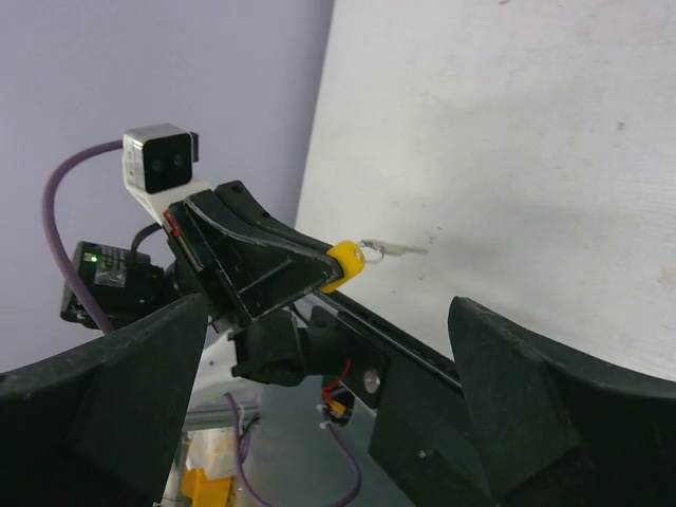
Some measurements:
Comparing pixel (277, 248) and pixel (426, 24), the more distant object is pixel (426, 24).
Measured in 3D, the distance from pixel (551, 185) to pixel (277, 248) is 224 millimeters.
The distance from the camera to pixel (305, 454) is 643 millimeters.
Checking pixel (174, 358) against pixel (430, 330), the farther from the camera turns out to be pixel (430, 330).
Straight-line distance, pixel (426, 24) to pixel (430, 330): 357 millimeters.
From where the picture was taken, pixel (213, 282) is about 300 millimeters away.
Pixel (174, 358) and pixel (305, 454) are 598 millimeters apart.
